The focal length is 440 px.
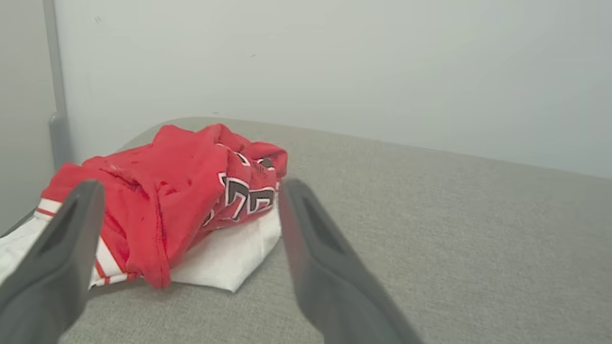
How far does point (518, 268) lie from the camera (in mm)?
355

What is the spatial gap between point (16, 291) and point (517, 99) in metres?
0.719

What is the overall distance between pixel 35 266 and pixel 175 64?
745 mm

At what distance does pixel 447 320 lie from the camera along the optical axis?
300 millimetres

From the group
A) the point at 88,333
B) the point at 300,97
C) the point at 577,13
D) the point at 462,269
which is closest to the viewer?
the point at 88,333

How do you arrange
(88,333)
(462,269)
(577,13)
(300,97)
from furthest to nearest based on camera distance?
(300,97)
(577,13)
(462,269)
(88,333)

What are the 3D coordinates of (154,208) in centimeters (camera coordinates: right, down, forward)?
(-9.9, 2.4, 28.1)

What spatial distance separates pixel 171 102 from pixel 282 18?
0.849 feet

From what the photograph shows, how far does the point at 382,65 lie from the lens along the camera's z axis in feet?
2.298

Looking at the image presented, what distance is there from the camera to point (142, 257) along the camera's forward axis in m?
0.260

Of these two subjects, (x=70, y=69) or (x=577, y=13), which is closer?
(x=577, y=13)

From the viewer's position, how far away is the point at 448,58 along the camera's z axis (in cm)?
67.9

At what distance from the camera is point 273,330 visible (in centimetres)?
27.4

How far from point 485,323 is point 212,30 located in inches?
23.47

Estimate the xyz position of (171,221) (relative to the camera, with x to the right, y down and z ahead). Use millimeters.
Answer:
(-86, 32, 275)

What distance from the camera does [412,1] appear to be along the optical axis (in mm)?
655

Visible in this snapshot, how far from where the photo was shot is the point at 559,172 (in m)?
0.529

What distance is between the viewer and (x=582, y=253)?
38.4cm

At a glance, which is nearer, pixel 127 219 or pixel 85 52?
pixel 127 219

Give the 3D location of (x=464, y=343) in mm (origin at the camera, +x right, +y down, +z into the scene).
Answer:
(91, 101, 287)

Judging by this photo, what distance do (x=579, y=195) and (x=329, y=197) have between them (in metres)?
0.243

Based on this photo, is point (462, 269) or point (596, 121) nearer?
point (462, 269)

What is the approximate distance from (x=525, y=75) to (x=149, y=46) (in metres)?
0.586
